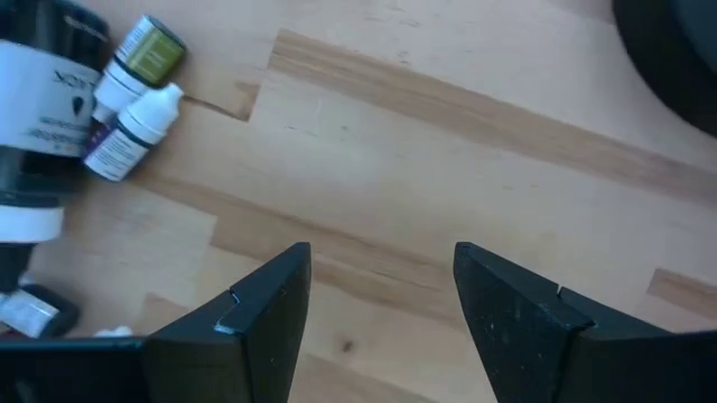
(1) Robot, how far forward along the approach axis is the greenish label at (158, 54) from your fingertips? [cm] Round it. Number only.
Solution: 6
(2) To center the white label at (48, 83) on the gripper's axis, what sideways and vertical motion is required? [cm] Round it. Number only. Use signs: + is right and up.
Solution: (-13, 5)
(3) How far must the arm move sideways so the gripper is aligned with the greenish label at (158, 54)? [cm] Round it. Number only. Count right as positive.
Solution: -9
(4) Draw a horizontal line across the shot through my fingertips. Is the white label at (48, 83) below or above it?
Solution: above
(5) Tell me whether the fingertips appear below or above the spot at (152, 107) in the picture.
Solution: below
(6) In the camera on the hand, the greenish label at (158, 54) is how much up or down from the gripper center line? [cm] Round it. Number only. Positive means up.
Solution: 6
